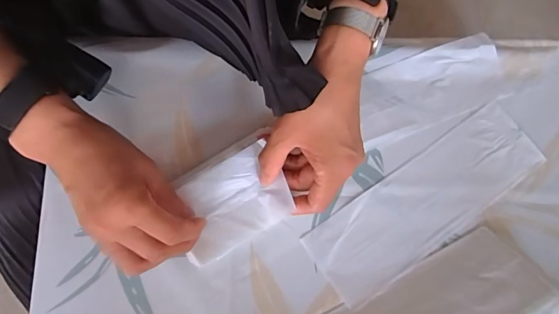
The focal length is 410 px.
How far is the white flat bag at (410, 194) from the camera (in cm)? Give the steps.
Endpoints: (325, 277), (525, 133)
True size ~ 24.3 cm
Apparent size = sqrt((525 - 325)**2 + (277 - 133)**2) = 246 px
Depth = focal length * true size / apparent size = 410 * 24.3 / 246 = 40.5 cm
